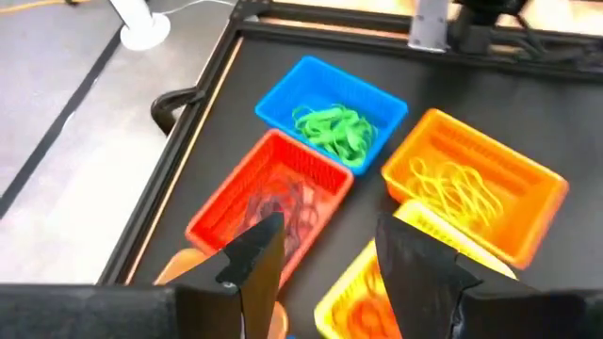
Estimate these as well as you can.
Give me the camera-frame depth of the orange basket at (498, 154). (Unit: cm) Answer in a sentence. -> In this image, the depth of the orange basket at (498, 154) is roughly 34.0 cm.
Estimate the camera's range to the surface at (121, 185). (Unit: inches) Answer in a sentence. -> The z-distance from the camera to the surface at (121, 185) is 52.1 in.
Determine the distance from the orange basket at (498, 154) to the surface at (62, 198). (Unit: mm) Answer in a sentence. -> A straight line from the orange basket at (498, 154) to the surface at (62, 198) would be 1615 mm long.
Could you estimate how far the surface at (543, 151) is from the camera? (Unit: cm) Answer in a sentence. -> The camera sees the surface at (543, 151) at a depth of 38.4 cm.
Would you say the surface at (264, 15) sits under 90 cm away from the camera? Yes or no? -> yes
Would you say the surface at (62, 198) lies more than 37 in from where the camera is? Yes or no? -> yes
